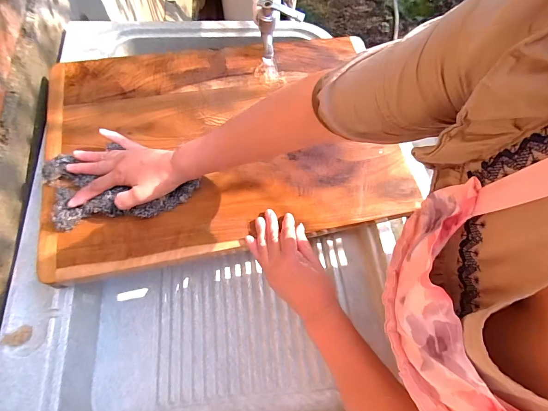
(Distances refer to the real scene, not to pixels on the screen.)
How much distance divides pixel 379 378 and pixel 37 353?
42.1 cm

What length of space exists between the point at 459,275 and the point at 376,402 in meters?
0.166

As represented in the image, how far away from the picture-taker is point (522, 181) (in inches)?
7.13

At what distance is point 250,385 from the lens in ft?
1.478

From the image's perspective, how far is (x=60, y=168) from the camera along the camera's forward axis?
442 millimetres

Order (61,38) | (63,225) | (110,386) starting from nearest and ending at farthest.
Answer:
(63,225), (110,386), (61,38)

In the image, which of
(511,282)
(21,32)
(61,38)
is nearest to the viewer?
(511,282)

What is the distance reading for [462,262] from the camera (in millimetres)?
230

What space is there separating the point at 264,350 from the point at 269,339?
0.018 meters

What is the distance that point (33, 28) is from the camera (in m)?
0.544

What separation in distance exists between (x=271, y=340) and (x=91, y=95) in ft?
1.655

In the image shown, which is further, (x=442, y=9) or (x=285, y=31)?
(x=442, y=9)

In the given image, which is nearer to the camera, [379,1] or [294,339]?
[294,339]

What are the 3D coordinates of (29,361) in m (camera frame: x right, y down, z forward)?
(-0.309, 0.198, 0.385)

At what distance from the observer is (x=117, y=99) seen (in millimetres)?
522

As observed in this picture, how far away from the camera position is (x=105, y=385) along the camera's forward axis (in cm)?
45.3

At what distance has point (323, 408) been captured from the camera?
0.429 meters

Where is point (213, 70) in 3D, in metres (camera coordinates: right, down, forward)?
(-0.114, -0.255, 0.574)

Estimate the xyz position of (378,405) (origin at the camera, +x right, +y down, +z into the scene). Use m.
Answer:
(0.105, 0.200, 0.304)

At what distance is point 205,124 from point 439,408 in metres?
0.479

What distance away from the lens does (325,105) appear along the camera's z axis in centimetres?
30.0

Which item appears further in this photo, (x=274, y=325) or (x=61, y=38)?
(x=61, y=38)

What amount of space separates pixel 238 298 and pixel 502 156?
16.26 inches
